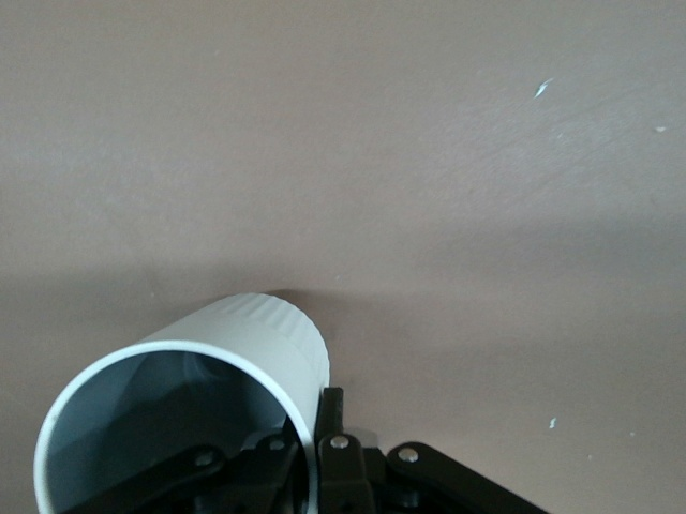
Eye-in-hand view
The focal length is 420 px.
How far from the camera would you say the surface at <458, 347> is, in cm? I'd estimate 22.9 centimeters.
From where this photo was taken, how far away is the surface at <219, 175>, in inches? 8.7 inches.
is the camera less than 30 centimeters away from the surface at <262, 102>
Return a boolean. true
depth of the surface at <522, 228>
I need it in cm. Looks like 22.2 centimeters.
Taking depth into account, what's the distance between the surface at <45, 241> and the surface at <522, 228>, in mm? 260 millimeters
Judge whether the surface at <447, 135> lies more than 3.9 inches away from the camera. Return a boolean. true
